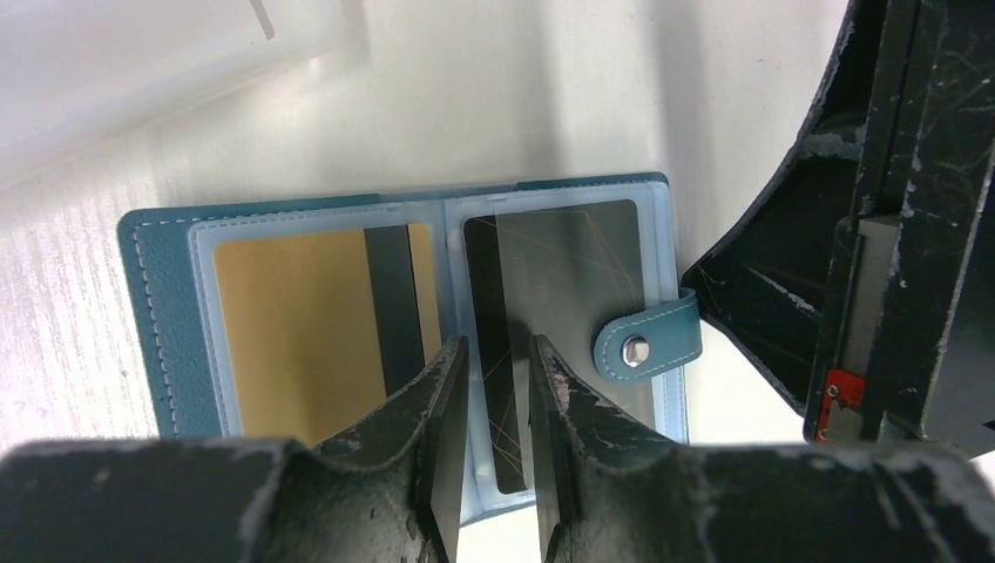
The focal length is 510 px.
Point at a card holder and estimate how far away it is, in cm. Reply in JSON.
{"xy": [302, 296], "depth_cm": 13.5}
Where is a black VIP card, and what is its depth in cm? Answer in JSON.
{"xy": [554, 258], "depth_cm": 15.6}
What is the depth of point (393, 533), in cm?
5.6
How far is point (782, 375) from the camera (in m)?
0.13
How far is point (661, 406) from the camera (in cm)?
17.9
